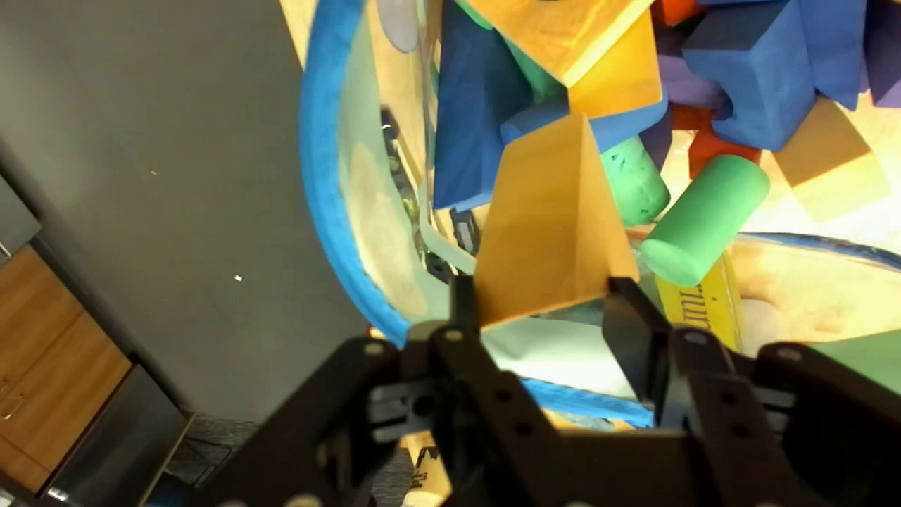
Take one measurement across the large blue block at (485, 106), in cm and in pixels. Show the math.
Actual span ≈ 4.8 cm
Endpoints: (438, 104), (521, 109)
Apparent span = √((521 - 438)² + (109 - 104)²) = 83 px
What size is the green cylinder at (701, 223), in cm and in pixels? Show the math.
Actual span ≈ 8.2 cm
Endpoints: (661, 276), (749, 161)
Apparent span = √((749 - 661)² + (276 - 161)²) = 145 px
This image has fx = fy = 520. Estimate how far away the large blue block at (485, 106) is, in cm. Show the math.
Depth = focal length · actual span / apparent span = 520 · 4.8 / 83 = 30.1 cm
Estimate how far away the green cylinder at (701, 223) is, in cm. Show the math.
Depth = focal length · actual span / apparent span = 520 · 8.2 / 145 = 29.4 cm
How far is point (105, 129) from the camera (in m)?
1.856
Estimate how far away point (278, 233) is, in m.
2.074
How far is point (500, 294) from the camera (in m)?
0.165
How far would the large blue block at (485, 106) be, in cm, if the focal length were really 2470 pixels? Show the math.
Depth = focal length · actual span / apparent span = 2470 · 4.8 / 83 = 142.8 cm
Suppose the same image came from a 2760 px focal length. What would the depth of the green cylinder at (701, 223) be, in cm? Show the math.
Depth = focal length · actual span / apparent span = 2760 · 8.2 / 145 = 156.1 cm
